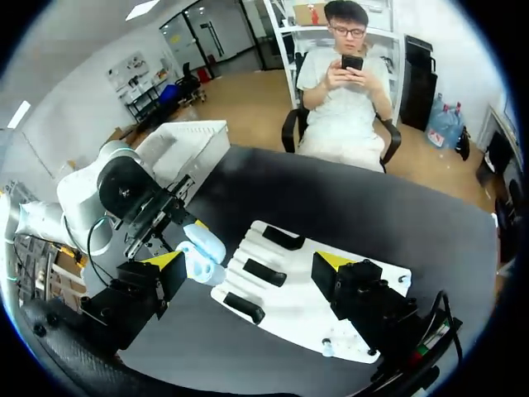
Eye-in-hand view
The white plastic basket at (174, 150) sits 0.56 m from the camera.
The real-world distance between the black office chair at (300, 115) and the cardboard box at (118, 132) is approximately 3.09 m.
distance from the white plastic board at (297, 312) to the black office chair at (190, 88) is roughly 3.51 m
